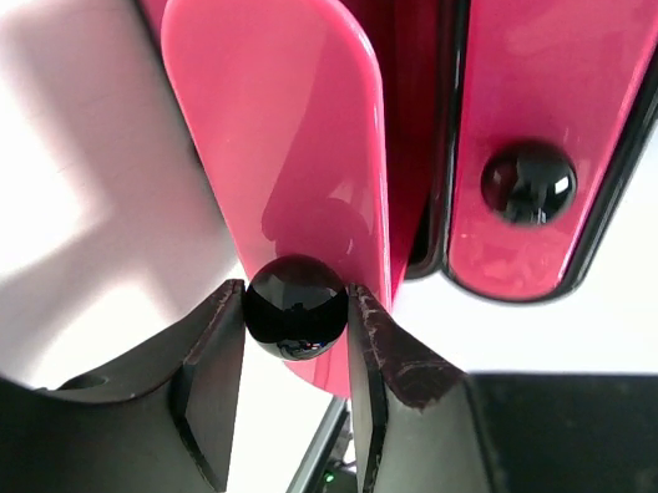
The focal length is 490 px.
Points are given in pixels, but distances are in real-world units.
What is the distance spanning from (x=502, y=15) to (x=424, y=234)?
0.117 meters

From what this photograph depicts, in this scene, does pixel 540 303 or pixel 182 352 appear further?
pixel 540 303

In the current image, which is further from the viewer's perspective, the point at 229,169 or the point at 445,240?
the point at 445,240

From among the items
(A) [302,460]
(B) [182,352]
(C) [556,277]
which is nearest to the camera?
(B) [182,352]

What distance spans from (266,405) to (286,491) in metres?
0.155

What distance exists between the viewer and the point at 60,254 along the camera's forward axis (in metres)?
0.171

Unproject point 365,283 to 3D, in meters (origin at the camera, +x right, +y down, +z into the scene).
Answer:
(0.011, 0.011, 0.149)

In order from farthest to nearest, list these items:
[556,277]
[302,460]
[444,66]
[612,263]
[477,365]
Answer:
[477,365], [612,263], [302,460], [556,277], [444,66]

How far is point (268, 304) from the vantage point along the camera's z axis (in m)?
0.138

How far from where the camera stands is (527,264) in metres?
0.211

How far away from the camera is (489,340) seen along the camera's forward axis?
29.59 inches

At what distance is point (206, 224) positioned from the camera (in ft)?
0.842

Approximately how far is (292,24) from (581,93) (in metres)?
0.098

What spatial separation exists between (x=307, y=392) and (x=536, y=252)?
330mm

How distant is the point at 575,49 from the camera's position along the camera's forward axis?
138 millimetres

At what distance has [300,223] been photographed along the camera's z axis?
0.449ft

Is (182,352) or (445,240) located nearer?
(182,352)

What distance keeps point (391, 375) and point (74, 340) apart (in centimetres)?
15.1

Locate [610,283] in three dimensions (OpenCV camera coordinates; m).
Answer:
(0.365, 0.048, 0.642)

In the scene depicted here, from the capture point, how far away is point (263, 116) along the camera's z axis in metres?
0.111

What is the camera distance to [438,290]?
747mm

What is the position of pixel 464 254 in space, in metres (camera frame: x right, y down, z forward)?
(0.060, 0.004, 0.220)

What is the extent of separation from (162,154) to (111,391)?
0.164m
